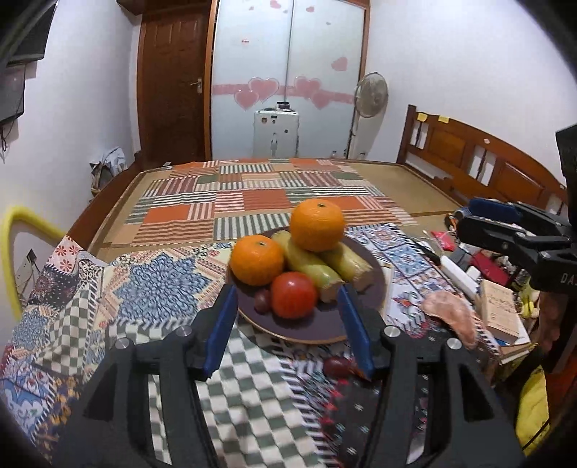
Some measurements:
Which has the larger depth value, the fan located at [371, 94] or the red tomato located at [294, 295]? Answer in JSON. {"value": "fan"}
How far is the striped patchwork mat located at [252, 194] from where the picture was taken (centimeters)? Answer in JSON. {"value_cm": 90}
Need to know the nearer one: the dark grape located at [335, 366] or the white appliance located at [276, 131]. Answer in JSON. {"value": "dark grape"}
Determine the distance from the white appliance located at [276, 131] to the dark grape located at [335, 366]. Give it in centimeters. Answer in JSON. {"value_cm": 175}
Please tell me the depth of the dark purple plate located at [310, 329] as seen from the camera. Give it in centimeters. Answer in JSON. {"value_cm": 21}
